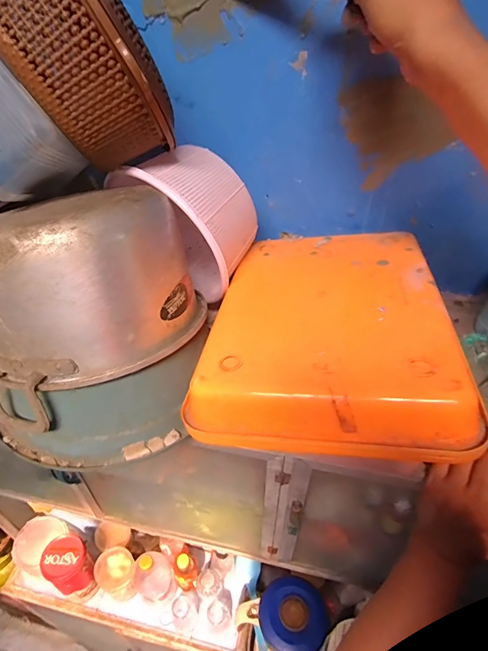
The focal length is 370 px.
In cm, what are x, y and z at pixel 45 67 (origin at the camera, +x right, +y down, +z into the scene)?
(-16.3, -21.1, 30.5)

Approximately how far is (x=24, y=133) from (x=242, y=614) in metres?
0.93

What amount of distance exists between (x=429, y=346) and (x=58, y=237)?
0.33m

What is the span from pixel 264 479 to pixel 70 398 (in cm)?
25.5

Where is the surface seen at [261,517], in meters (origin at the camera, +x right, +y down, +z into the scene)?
(0.025, 0.285, 0.544)

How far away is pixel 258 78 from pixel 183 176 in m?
0.17

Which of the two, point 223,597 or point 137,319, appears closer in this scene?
point 137,319

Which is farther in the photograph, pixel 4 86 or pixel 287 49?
pixel 287 49

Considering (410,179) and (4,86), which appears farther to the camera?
(410,179)

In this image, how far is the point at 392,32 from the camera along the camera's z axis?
0.31 m

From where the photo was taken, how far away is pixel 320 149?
50.7 cm

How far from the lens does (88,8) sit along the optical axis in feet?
0.95

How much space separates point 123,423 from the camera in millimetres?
372

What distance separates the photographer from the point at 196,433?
35.2 centimetres

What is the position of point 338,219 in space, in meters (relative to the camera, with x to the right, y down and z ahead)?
(0.138, -0.156, 0.561)

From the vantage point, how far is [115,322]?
13.51 inches

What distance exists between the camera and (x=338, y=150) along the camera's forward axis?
0.50 m

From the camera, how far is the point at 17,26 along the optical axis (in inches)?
11.43

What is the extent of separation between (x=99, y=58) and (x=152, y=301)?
0.679ft

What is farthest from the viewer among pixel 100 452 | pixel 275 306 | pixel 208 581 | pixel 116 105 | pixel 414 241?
pixel 208 581

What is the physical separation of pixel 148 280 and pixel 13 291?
0.12m

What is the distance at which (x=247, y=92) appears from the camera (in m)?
0.48

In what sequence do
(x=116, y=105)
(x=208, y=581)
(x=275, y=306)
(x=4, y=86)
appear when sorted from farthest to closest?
1. (x=208, y=581)
2. (x=275, y=306)
3. (x=116, y=105)
4. (x=4, y=86)
